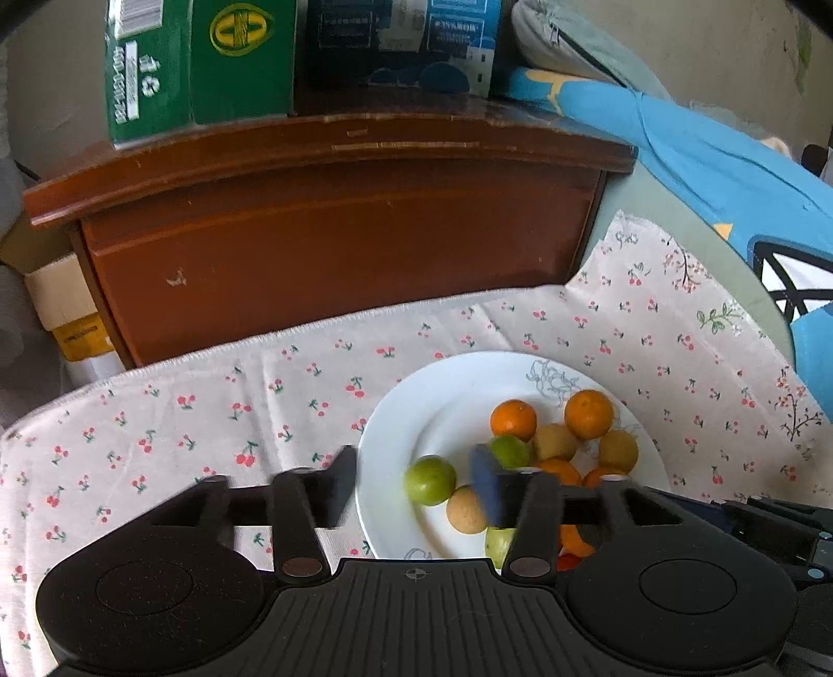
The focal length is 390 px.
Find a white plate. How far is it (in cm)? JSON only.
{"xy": [438, 412], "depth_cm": 25.1}
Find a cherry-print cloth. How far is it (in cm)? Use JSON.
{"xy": [643, 321], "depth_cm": 32.4}
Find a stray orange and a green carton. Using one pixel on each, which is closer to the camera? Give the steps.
Stray orange: at (513, 417), depth ≈ 22.9 cm
Green carton: at (183, 64), depth ≈ 13.3 cm
Depths: 13.3 < 22.9
Closer: green carton
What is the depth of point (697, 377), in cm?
28.1
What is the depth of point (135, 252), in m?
0.199
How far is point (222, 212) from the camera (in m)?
0.211
